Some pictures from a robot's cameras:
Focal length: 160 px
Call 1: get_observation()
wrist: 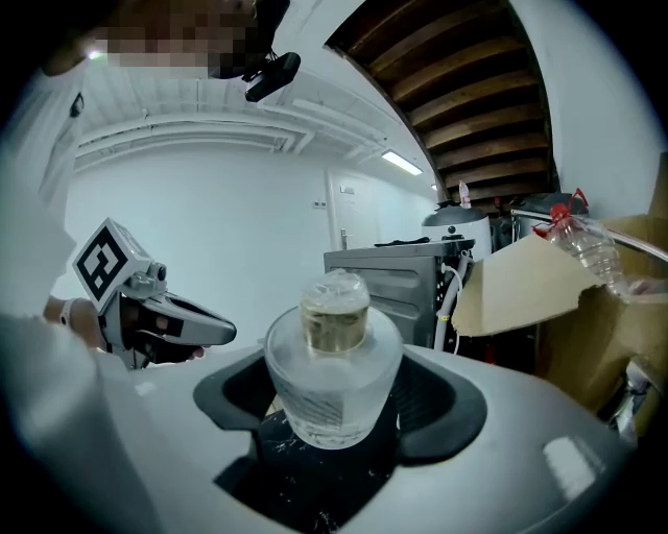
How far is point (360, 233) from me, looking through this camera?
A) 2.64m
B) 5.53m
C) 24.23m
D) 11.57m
A
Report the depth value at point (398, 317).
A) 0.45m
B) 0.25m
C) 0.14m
A
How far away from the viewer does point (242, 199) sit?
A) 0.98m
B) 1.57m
B
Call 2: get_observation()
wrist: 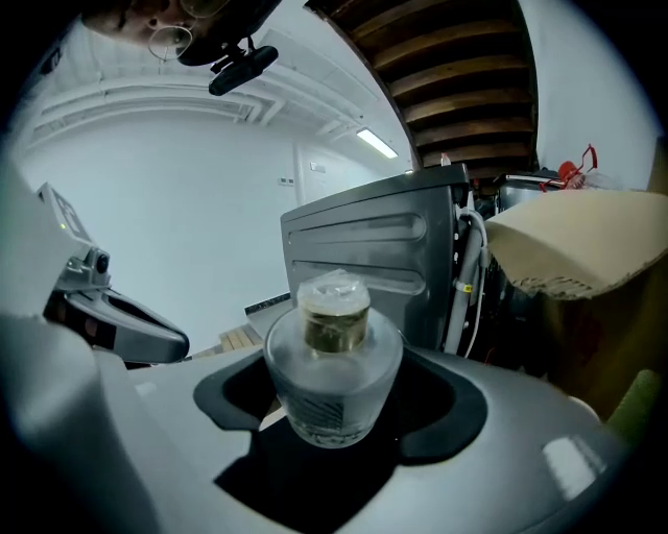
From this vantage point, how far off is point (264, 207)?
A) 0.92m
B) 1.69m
B
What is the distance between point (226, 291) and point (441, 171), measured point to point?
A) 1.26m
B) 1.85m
B
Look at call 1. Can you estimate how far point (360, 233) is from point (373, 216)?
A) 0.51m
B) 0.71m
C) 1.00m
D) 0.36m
A
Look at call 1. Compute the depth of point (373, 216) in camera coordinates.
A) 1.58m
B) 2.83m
B
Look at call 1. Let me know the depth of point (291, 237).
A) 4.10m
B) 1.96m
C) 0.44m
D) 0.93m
B
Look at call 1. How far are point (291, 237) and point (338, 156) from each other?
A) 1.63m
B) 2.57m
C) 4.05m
A
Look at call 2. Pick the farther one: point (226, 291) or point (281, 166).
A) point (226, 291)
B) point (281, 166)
B
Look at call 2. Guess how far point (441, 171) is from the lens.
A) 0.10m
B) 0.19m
B
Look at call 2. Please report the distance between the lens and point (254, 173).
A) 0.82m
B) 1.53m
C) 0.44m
B
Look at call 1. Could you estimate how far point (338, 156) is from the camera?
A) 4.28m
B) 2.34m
B
